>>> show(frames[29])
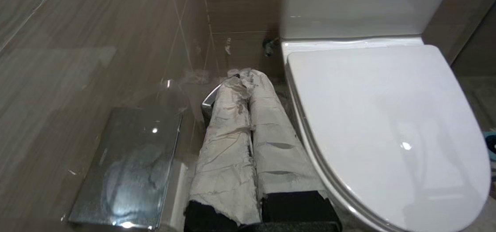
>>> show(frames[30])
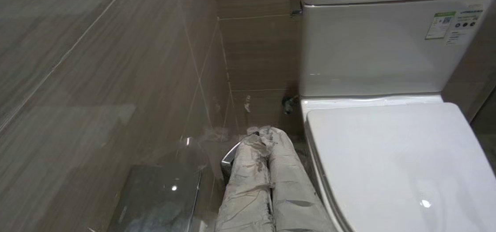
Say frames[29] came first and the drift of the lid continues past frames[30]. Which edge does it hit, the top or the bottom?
the bottom
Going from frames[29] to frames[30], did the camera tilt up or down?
up
